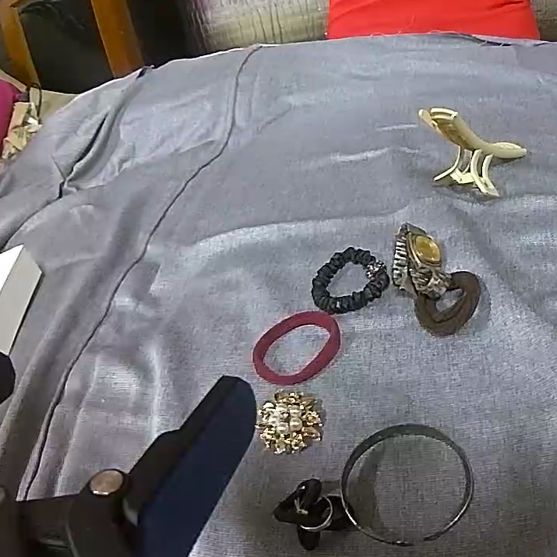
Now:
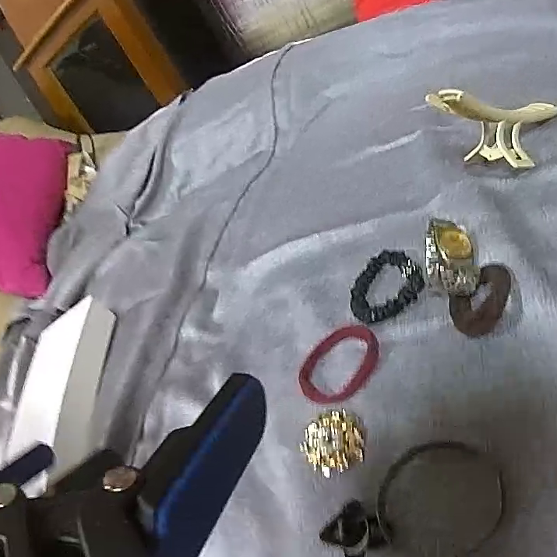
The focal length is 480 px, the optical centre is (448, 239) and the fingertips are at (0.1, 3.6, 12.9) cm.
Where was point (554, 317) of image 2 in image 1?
[522, 324]
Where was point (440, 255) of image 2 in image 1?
[411, 258]
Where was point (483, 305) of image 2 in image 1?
[452, 308]
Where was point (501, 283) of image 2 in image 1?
[472, 290]
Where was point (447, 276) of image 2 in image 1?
[417, 277]
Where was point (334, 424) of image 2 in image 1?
[291, 405]
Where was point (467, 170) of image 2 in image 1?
[436, 189]
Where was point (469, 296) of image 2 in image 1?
[437, 298]
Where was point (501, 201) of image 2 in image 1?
[468, 221]
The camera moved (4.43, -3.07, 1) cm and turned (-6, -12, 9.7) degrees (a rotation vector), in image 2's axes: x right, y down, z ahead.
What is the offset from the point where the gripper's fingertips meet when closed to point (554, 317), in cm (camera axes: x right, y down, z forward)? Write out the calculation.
Match in image 1: (522, 324)
Lens distortion: small
Corrected for the turn = (522, 324) rotated by (6, 12, -9.7) degrees = (638, 253)
Disparity in x = 638 − 554 = 84 px
Pixels from centre = 638 − 448 = 190 px
Depth = (focal length × move right − pixels from centre × move ahead) / disparity = (480 × 4.43 − 190 × 1) / 84 = (2126.4 − 190) / 84 = 1936.4 / 84 = 23.1 cm
Right of the camera = (x − centre x) × depth / focal length = (554 − 448) × 23.1 / 480 = 5.1 cm
Down from the camera = (y − centre y) × depth / focal length = (317 − 239) × 23.1 / 480 = 3.8 cm
From the fingertips = (right, down, depth) − fingertips = (5.1, 3.8, 23.1) − (0.1, 3.6, 12.9) = (5.0, 0.2, 10.2) cm
Between the fingers? no
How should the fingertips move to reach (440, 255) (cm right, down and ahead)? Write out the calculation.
Match in image 1: (411, 258)
Lens distortion: small
Corrected for the turn = (411, 258) rotated by (6, 12, -9.7) degrees = (511, 205)
Disparity in x = 511 − 440 = 71 px
Pixels from centre = 511 − 448 = 63 px
Depth = (focal length × move right − pixels from centre × move ahead) / disparity = (480 × 4.43 − 63 × 1) / 71 = (2126.4 − 63) / 71 = 2063.4 / 71 = 29.1 cm
Right of the camera = (x − centre x) × depth / focal length = (440 − 448) × 29.1 / 480 = -0.5 cm
Down from the camera = (y − centre y) × depth / focal length = (255 − 239) × 29.1 / 480 = 1.0 cm
From the fingertips = (right, down, depth) − fingertips = (-0.5, 1.0, 29.1) − (0.1, 3.6, 12.9) = (-0.6, -2.6, 16.2) cm
Between the fingers? no
